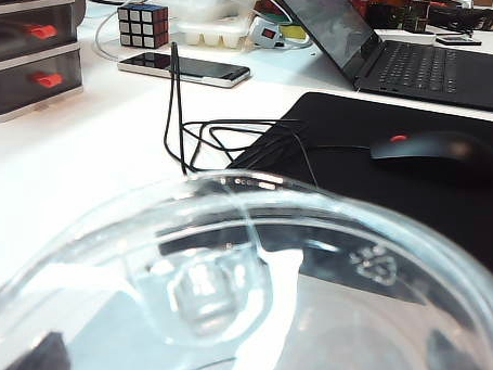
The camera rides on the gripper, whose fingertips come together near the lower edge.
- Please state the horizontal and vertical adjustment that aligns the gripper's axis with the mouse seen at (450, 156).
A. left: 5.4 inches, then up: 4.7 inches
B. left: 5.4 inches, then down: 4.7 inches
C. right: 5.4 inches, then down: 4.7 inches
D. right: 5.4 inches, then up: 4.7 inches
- C. right: 5.4 inches, then down: 4.7 inches
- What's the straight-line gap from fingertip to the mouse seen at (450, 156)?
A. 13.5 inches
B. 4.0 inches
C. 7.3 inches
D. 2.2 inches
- A. 13.5 inches
